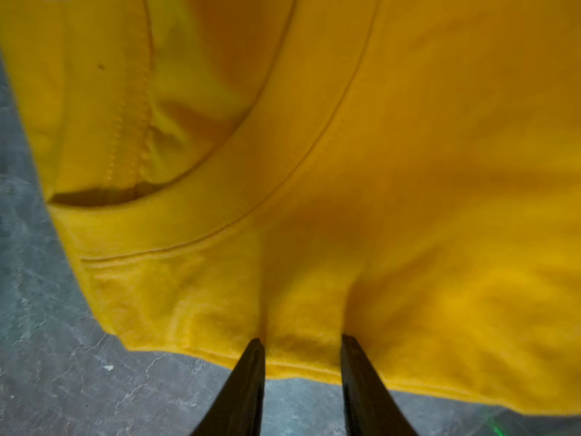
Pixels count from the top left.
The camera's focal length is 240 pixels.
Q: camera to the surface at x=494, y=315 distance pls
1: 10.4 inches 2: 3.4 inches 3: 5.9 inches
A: 2
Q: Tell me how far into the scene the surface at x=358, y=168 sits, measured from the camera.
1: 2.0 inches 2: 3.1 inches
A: 2
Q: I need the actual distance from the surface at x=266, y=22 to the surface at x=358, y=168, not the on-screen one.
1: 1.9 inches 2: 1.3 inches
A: 1
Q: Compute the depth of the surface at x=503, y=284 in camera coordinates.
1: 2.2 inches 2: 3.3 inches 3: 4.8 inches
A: 2
